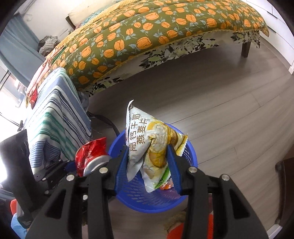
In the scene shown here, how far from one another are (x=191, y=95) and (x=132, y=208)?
0.590 m

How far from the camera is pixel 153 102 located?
645mm

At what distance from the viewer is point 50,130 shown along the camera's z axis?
17.9 cm

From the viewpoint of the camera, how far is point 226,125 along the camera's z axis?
18.17 inches

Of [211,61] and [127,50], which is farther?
[211,61]

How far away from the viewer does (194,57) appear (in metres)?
0.676

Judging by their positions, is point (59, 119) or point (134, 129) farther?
point (59, 119)

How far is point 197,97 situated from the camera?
0.566 meters

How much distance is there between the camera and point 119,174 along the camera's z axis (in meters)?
0.076

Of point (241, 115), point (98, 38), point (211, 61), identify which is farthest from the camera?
point (211, 61)

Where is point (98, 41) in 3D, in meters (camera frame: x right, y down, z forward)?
(-0.192, -0.319, 0.333)

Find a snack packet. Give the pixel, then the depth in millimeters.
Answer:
(147, 146), 105 millimeters

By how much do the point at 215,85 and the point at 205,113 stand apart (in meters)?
0.198

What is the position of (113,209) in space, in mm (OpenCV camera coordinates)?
(-197, 519, 496)

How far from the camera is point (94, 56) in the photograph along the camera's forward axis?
35.3cm

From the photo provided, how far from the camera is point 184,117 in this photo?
551 millimetres

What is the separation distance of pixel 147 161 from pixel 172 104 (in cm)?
52.8

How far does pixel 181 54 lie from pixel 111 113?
0.557m
